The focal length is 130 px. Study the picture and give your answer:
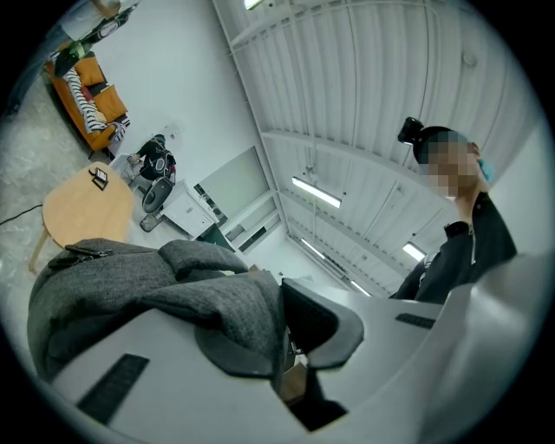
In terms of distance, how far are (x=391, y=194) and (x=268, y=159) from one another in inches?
101.58

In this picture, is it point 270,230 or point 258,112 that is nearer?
point 258,112

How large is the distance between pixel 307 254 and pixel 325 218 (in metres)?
2.563

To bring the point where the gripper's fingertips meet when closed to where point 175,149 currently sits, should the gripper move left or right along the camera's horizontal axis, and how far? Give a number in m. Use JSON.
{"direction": "left", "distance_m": 1.690}

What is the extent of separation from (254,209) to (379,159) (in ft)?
10.519

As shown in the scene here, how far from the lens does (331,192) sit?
7.847 ft

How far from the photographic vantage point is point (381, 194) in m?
1.552

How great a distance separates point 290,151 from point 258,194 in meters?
1.715

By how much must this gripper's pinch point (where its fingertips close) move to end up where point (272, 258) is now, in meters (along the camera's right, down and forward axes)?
(-0.188, 1.674, 5.456)

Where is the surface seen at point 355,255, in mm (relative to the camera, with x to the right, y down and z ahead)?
(2102, 969, 3143)

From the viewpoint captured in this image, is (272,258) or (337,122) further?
(272,258)

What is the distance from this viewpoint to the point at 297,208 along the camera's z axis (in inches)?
156.34

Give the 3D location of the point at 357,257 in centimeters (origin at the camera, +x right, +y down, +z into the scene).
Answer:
(216.1, 101.0, 310.0)

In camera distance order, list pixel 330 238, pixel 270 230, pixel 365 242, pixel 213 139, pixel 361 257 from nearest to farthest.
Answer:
1. pixel 213 139
2. pixel 365 242
3. pixel 361 257
4. pixel 330 238
5. pixel 270 230

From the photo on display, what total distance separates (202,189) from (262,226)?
7.673 ft

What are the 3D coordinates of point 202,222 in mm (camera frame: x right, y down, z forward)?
(-1445, 58, 2343)

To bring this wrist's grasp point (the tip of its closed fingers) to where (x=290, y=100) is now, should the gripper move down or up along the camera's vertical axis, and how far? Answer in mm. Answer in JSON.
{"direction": "up", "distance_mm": 1851}

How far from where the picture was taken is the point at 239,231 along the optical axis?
425.9 cm

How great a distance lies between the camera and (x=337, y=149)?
1.504 meters

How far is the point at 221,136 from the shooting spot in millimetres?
2101

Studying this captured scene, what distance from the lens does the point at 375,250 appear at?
2.311 m

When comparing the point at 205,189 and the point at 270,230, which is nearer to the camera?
the point at 205,189

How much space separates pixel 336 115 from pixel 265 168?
2245 mm

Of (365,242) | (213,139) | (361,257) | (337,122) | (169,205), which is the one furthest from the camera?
(361,257)

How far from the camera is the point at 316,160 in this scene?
195.3 centimetres

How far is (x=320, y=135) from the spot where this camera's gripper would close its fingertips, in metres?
2.155

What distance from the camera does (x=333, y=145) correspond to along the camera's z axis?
1560 mm
